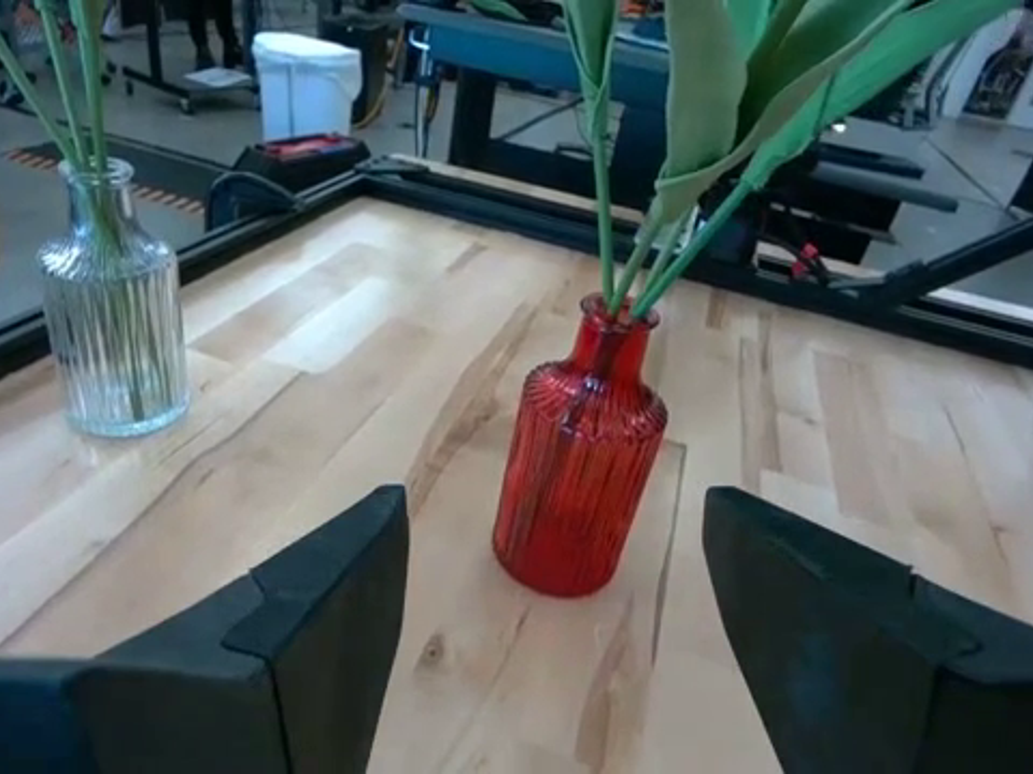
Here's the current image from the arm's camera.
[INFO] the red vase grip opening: 5.4 cm
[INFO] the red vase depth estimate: 26.1 cm
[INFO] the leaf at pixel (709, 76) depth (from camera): 16.4 cm
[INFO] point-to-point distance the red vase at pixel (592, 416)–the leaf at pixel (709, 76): 12.9 cm
